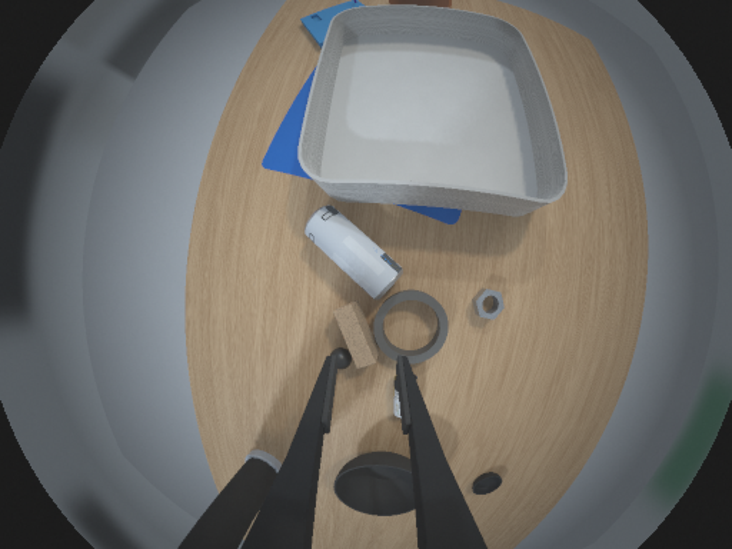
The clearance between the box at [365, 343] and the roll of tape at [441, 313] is 6 mm.
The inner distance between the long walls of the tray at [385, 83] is 338 mm.
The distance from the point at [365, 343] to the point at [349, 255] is 110 mm.
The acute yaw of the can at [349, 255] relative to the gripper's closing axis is 42 degrees.
